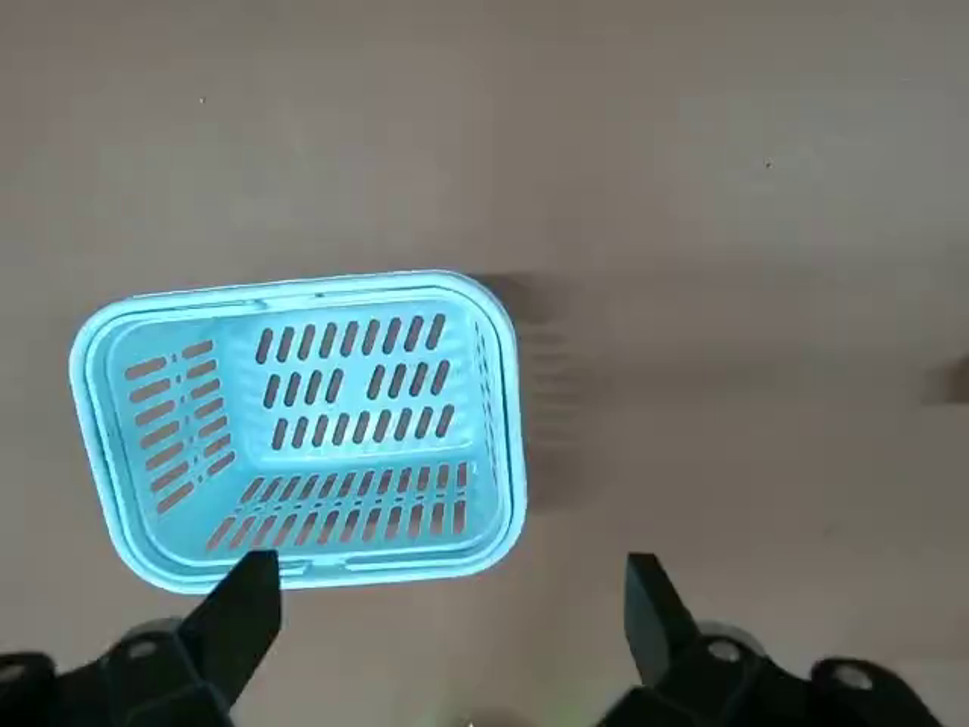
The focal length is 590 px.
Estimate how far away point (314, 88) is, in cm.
54.3
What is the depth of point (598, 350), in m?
0.599
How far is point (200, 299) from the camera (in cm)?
40.9
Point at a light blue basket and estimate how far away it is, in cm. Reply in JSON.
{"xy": [330, 423], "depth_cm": 61.6}
